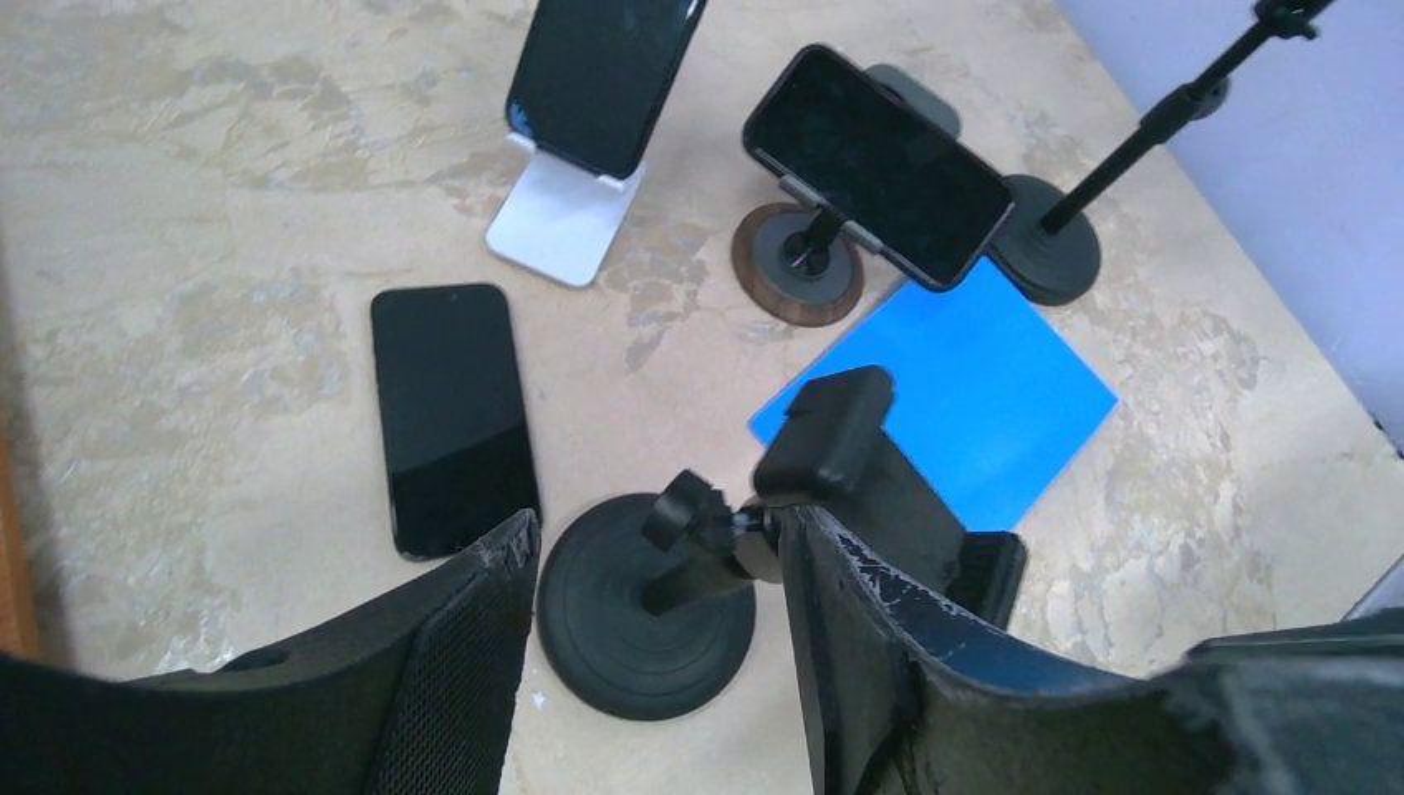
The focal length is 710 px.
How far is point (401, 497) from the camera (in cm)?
34.5
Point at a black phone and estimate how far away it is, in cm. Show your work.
Position in the image: (461, 467)
Endpoints: (383, 427), (524, 412)
Size in pixels = sqrt((524 - 383)**2 + (427 - 412)**2) = 142 px
Real size ~ 7.0 cm
Distance = focal length * real size / size in pixels = 710 * 7.0 / 142 = 35.0 cm
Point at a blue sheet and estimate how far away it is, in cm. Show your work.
Position in the image: (1002, 406)
Endpoints: (854, 328), (1026, 512)
Size in pixels = sqrt((1026 - 854)**2 + (512 - 328)**2) = 252 px
Real size ~ 16.0 cm
Distance = focal length * real size / size in pixels = 710 * 16.0 / 252 = 45.1 cm
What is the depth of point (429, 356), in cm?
37.3
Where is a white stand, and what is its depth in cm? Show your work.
Position in the image: (553, 231)
Endpoints: (506, 200), (617, 228)
Size in pixels = sqrt((617 - 506)**2 + (228 - 200)**2) = 114 px
Real size ~ 6.7 cm
Distance = focal length * real size / size in pixels = 710 * 6.7 / 114 = 41.7 cm
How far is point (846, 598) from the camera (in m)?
0.103
